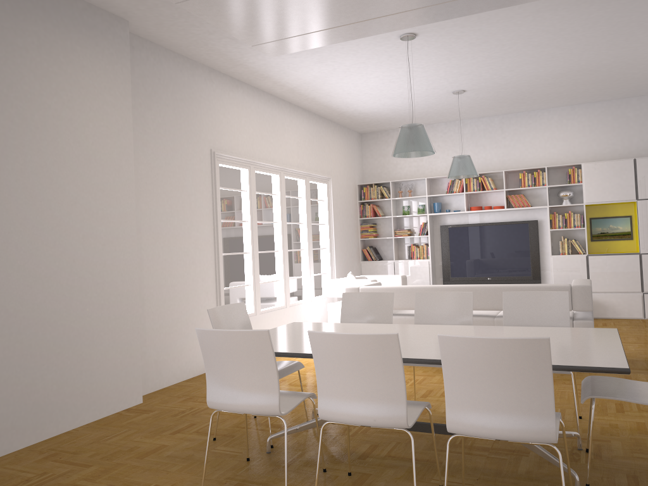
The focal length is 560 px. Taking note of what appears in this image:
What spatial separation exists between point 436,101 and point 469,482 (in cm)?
661

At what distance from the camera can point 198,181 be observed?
628 centimetres

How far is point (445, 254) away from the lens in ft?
33.2

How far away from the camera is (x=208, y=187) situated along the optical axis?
6.44 metres

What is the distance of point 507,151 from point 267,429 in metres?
7.31

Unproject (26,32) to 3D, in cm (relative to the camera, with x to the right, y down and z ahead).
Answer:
(-223, -149, 421)

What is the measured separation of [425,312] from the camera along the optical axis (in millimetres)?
4601

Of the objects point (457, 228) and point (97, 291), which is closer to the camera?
point (97, 291)

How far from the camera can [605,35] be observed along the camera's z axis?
6.11 m

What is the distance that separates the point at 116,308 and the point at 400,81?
4.72 meters

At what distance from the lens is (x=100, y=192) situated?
15.7 ft

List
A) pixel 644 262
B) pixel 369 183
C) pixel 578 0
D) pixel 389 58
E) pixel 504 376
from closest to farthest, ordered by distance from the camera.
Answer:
pixel 504 376, pixel 578 0, pixel 389 58, pixel 644 262, pixel 369 183

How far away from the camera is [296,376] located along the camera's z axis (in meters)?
5.83

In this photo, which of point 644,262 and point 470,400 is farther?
point 644,262

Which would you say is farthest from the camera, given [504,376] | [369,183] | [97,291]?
[369,183]

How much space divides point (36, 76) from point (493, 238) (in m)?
7.63

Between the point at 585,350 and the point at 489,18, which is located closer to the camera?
the point at 585,350

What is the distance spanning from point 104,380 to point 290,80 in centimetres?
431

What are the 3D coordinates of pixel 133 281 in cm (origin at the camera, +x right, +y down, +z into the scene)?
(-172, 45, 506)

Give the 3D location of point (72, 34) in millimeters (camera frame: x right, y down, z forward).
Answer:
(-2058, -1610, 4590)

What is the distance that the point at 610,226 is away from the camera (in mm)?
9053

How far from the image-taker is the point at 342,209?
32.6ft

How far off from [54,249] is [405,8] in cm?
346
